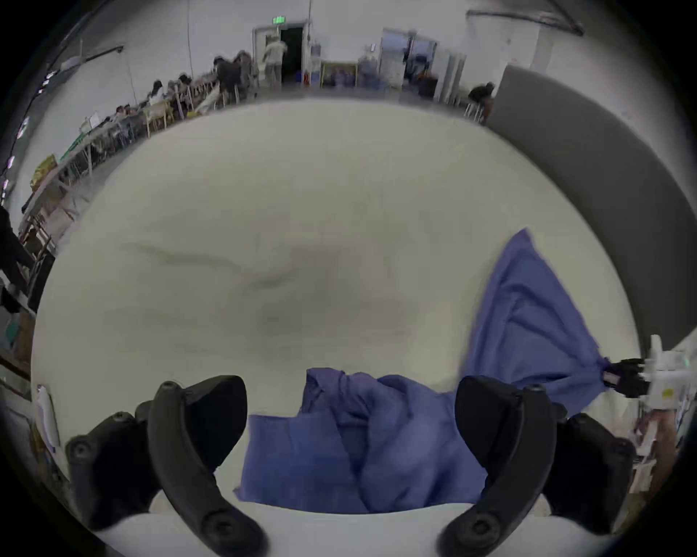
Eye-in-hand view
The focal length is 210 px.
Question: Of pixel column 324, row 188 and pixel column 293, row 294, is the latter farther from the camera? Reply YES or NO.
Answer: NO

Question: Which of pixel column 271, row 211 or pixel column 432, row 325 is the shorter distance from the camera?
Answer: pixel column 432, row 325

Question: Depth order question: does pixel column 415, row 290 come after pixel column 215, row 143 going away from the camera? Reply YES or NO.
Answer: NO

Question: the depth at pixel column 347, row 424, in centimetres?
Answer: 14.4 cm

